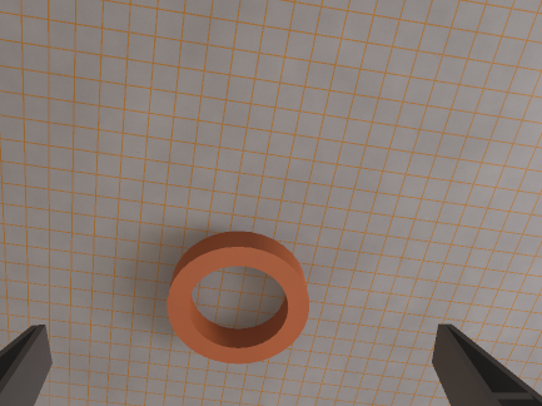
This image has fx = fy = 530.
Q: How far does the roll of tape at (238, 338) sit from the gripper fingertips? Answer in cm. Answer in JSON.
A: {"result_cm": 31.4}
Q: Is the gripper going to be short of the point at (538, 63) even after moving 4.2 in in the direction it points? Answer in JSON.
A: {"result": true}
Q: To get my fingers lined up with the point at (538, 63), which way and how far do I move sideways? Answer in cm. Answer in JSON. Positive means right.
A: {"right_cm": 19.5}
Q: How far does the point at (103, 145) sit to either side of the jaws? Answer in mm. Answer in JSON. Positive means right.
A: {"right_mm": -97}
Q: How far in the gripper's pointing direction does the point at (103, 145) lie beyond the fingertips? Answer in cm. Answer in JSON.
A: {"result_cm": 25.7}
